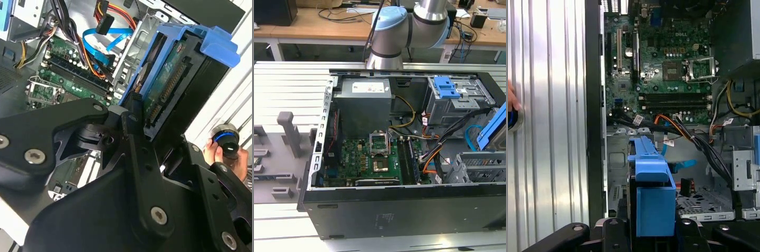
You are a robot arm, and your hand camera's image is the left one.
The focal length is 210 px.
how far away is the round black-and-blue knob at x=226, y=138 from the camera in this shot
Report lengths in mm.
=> 474 millimetres.
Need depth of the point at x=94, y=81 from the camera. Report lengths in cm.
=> 44.1 centimetres.
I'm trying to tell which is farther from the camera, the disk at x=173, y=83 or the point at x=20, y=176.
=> The disk at x=173, y=83.
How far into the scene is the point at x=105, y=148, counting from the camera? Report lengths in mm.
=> 112 millimetres.
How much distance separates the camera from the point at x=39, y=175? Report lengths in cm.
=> 6.5 centimetres.
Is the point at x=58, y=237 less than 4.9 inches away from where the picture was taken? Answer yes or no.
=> Yes.
